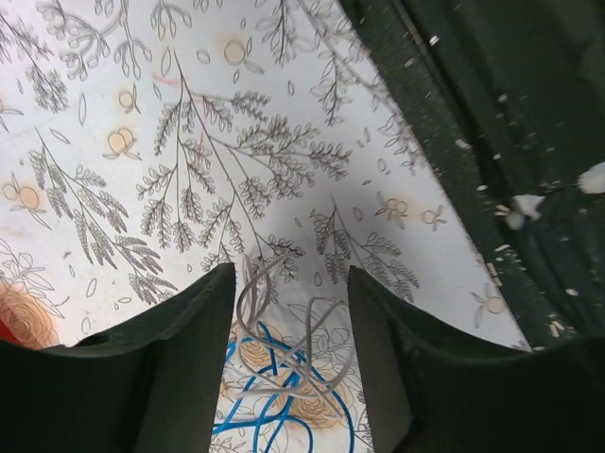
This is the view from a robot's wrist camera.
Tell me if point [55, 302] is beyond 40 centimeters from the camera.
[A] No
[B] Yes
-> [A]
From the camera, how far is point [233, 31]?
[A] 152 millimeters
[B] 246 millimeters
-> [A]
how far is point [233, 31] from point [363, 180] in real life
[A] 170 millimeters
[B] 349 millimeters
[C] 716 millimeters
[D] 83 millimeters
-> [D]
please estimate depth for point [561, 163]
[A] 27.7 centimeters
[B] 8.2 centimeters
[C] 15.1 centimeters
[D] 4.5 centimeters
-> [C]
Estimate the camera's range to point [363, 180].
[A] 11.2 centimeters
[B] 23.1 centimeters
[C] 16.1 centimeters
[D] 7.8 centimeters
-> [C]
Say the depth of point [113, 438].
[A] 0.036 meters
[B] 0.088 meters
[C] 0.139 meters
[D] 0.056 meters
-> [D]
